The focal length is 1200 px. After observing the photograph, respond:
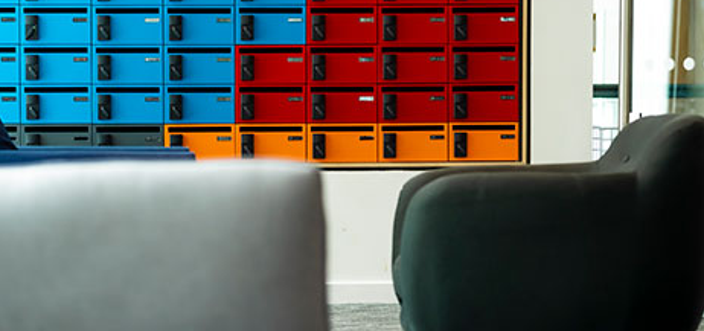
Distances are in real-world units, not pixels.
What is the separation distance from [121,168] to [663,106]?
449 centimetres

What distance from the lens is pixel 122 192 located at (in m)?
1.48

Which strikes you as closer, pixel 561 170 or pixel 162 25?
pixel 561 170

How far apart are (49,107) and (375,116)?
1549 millimetres

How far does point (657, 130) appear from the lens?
3.11m

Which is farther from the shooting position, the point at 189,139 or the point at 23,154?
the point at 189,139

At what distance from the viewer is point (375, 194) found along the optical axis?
572 cm

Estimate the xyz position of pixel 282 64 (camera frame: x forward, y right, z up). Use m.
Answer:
(5.74, -0.33, 0.48)

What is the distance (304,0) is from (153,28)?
727 mm

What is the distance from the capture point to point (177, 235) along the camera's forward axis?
4.83ft

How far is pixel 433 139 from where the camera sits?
582cm

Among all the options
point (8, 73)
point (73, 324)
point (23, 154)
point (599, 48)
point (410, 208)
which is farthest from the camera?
point (599, 48)

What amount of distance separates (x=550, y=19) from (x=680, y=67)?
2.13 feet

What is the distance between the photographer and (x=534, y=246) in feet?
9.74

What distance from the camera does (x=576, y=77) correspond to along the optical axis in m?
5.88

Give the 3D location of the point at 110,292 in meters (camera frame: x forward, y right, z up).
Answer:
(1.46, -0.30, -0.16)

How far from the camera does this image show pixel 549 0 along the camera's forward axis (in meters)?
5.87

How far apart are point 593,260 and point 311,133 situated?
114 inches

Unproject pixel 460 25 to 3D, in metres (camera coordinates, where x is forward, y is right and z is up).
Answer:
(5.79, 0.52, 0.67)

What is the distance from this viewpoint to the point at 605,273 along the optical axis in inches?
118

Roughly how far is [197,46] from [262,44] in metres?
0.31

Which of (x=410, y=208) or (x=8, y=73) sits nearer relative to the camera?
(x=410, y=208)

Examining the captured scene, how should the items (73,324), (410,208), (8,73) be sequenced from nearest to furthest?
(73,324), (410,208), (8,73)
